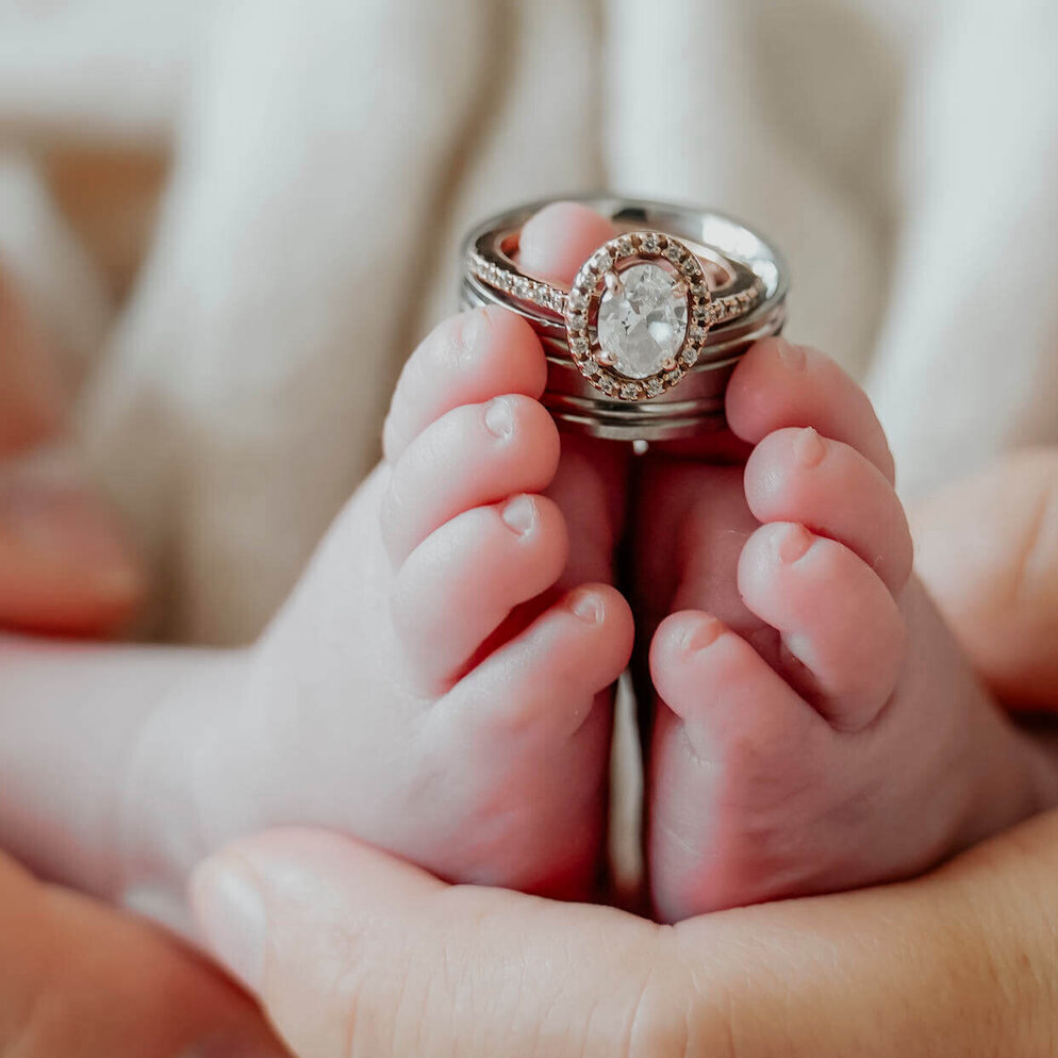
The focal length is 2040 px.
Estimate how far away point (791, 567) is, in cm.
13.0
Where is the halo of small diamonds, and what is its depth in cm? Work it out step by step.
Position in the image: (595, 292)
Endpoints: (609, 397), (660, 233)
Size in pixels = sqrt((660 - 609)^2 + (397 - 233)^2) = 172 px
Physical size: about 1.1 cm
Depth = focal length * physical size / size in pixels = 2040 * 1.1 / 172 = 13.0 cm
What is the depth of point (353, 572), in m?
0.15
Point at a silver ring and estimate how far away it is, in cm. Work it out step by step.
Position in the image: (638, 313)
Endpoints: (461, 295), (778, 329)
Size in pixels = sqrt((778 - 461)^2 + (329 - 295)^2) = 319 px
Physical size: about 2.1 cm
Depth = focal length * physical size / size in pixels = 2040 * 2.1 / 319 = 13.4 cm
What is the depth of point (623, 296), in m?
0.13
